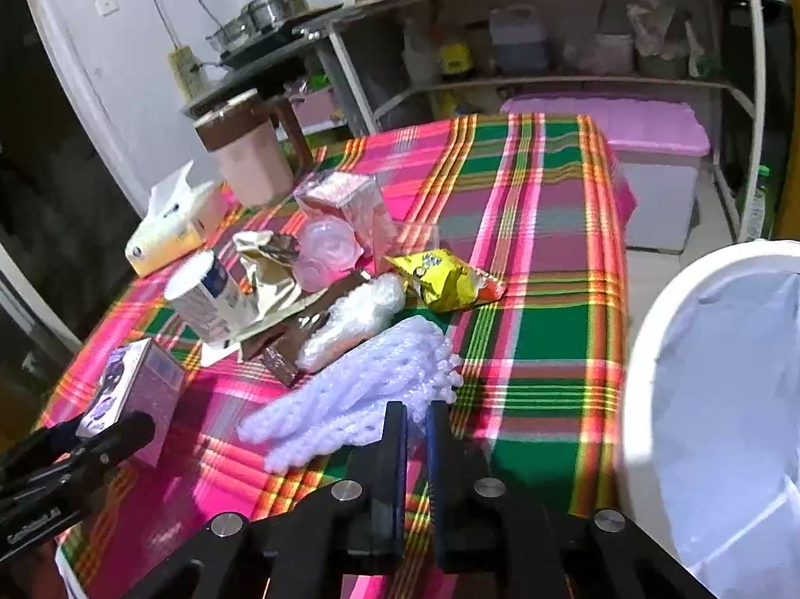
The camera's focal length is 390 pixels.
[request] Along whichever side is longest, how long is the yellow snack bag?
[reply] 57 millimeters end to end.
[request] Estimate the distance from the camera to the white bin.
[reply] About 144 millimeters.
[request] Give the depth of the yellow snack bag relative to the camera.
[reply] 194 millimeters, roughly.
